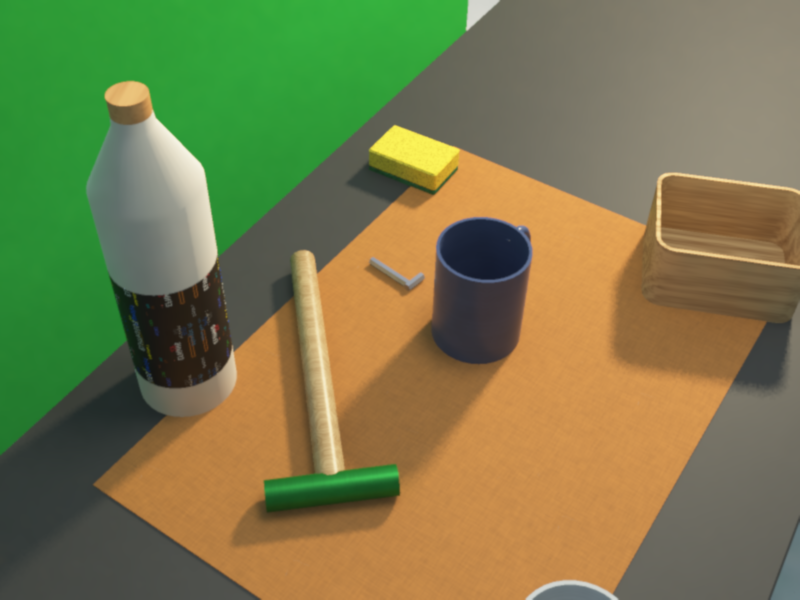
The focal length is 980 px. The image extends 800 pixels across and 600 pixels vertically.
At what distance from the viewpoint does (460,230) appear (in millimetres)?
907

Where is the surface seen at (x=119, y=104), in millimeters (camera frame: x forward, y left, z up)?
(673, 193, 135)

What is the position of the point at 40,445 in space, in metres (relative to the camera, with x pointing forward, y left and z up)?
(0.852, 0.313, -0.127)

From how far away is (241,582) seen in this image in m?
0.763

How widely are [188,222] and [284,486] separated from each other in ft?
0.748

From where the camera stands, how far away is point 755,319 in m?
0.969

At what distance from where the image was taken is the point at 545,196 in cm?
109.8

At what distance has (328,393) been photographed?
866 millimetres

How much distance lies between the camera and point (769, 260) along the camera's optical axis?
3.365ft

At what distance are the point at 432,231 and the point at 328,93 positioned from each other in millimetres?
508

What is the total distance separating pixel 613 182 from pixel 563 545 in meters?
0.481

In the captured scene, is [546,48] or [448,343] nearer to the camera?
[448,343]

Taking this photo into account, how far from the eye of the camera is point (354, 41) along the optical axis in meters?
1.485

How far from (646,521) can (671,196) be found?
37.5cm

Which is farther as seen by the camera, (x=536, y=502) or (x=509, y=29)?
(x=509, y=29)

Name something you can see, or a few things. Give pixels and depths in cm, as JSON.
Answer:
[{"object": "hammer", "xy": [322, 417], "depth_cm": 84.5}, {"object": "mug", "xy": [477, 305], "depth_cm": 86.7}]

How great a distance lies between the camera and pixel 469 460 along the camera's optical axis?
0.847m

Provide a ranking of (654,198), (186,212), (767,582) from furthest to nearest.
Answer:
(654,198), (767,582), (186,212)
